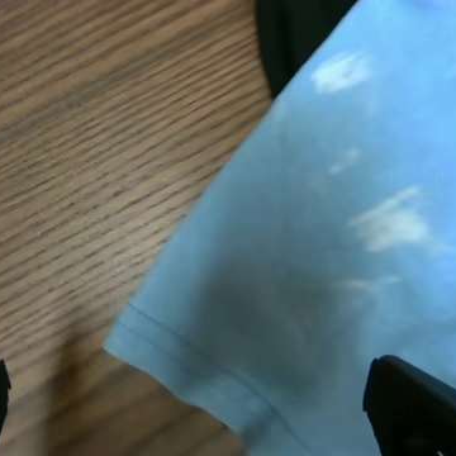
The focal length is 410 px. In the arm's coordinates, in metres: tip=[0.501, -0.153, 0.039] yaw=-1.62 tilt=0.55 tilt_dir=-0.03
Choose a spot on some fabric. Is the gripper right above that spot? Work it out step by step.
Fabric: at (385, 236)
Spot straight below the gripper: (188, 346)
Gap right in the image ~ 0.063 m
Gap up in the image ~ 0.037 m
Image right, in the arm's axes = (cos(yaw), sin(yaw)) = (cos(-1.62), sin(-1.62)) = (-0.049, -0.999)
Image up, in the arm's axes = (-sin(yaw), cos(yaw)) = (0.999, -0.049)
Move = gap right * image right + gap up * image up = 0.063 * (-0.049, -0.999) + 0.037 * (0.999, -0.049) = (0.034, -0.065) m
New position = tip + move = (0.501, -0.153) + (0.034, -0.065) = (0.535, -0.218) m
Length of the move = sqrt(0.034**2 + (-0.065)**2) = 0.073 m
Lined up (within 0.02 m)? 0.073 >= 0.02, so no
